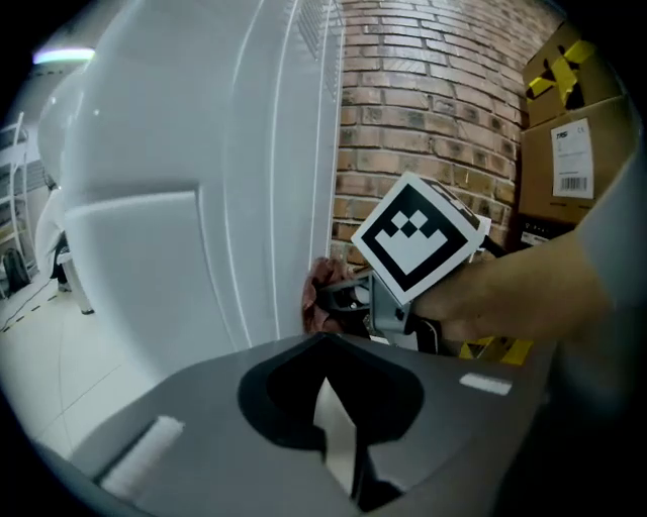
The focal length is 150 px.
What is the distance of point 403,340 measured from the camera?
0.117m

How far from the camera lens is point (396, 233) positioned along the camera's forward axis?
3.62 inches

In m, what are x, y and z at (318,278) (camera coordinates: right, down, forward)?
(-0.005, 0.027, 0.204)

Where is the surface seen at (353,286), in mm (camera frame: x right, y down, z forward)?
(29, 27, 143)

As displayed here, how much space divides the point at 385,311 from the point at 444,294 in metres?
0.043

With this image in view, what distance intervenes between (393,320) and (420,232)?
0.211ft

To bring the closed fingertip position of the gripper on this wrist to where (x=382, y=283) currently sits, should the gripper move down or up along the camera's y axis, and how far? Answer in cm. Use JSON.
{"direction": "up", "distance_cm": 3.6}

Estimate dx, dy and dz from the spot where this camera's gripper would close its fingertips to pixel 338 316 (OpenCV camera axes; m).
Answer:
(0.012, 0.022, 0.079)

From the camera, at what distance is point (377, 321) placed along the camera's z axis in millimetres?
111

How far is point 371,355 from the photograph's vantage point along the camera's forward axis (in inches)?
2.82

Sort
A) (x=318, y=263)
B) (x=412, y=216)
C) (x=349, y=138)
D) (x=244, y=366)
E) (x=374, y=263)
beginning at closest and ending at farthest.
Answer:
(x=244, y=366) → (x=412, y=216) → (x=374, y=263) → (x=318, y=263) → (x=349, y=138)

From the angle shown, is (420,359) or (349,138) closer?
(420,359)

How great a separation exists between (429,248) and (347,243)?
0.336 meters

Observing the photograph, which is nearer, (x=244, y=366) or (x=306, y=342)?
(x=244, y=366)

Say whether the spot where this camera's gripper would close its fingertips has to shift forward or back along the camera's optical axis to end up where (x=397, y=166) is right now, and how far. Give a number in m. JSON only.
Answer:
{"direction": "forward", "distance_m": 0.201}

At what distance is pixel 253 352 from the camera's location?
74 mm

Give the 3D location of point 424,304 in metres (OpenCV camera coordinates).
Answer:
(0.072, 0.033, 0.094)

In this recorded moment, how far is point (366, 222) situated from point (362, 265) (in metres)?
0.329

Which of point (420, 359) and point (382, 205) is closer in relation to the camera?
point (420, 359)

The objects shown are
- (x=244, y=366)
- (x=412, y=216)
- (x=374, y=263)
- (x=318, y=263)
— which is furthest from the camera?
(x=318, y=263)

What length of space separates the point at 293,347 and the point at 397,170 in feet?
1.317

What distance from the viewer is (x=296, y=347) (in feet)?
0.268

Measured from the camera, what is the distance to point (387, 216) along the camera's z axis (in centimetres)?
9.4

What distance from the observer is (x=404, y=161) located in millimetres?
301

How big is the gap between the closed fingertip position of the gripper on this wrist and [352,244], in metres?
0.322

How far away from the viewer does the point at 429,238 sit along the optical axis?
78 millimetres

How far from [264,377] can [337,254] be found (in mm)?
390
